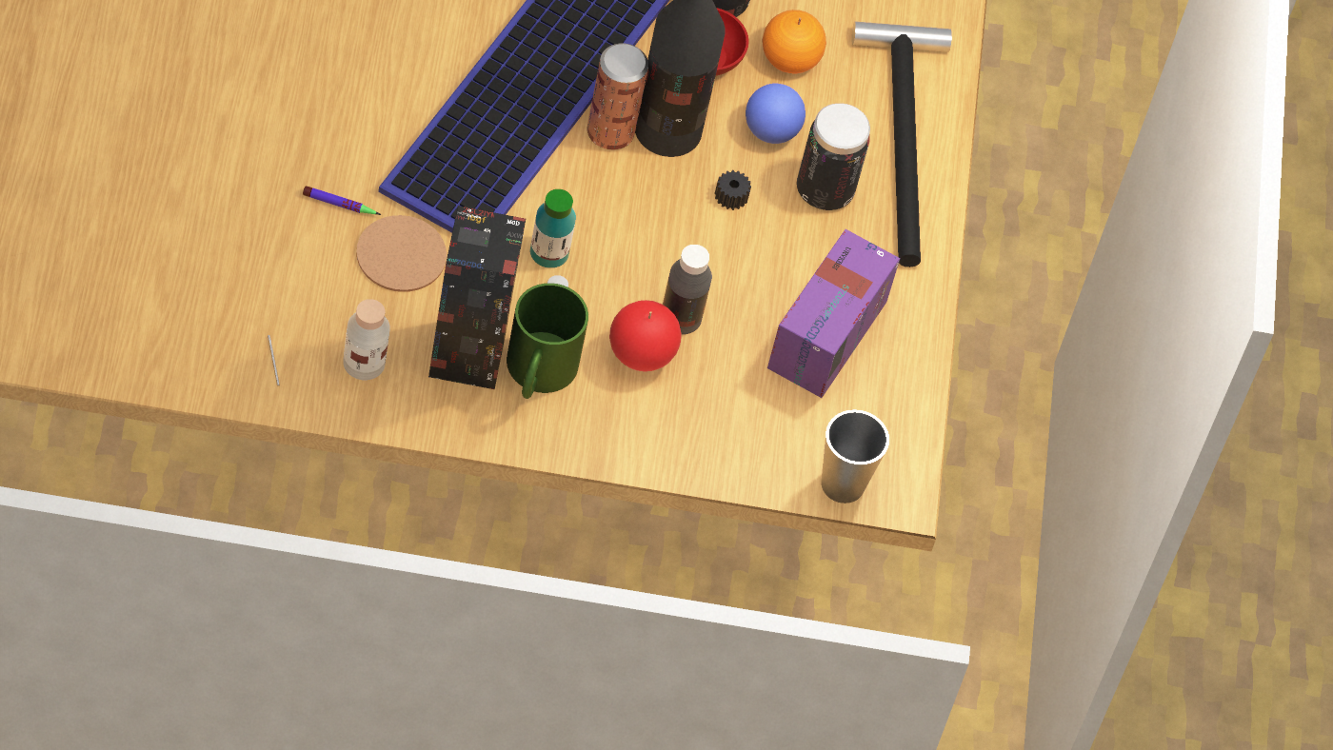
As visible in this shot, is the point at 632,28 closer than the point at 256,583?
No

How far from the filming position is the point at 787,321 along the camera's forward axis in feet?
15.395

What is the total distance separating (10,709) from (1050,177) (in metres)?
1.831

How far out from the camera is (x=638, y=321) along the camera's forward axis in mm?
4689

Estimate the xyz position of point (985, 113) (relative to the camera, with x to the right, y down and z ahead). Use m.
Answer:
(0.425, -0.348, 5.894)

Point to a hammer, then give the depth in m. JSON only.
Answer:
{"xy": [905, 118], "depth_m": 4.934}

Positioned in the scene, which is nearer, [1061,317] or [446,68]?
[446,68]

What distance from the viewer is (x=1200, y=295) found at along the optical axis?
4624mm

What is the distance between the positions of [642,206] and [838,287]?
264mm

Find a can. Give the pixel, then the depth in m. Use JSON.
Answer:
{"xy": [617, 96], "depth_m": 4.803}

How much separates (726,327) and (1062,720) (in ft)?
2.217

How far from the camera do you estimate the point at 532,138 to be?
486.5cm

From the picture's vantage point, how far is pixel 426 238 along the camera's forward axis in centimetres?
479.1

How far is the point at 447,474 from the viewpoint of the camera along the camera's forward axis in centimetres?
548.5

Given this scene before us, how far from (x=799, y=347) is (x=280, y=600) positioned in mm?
677

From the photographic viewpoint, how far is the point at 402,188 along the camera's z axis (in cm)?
480.7

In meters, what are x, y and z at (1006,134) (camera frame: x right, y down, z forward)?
(0.452, -0.319, 5.880)

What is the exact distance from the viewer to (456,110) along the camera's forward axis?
191.81 inches

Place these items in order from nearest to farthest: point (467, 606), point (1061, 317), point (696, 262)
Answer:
point (467, 606) → point (696, 262) → point (1061, 317)
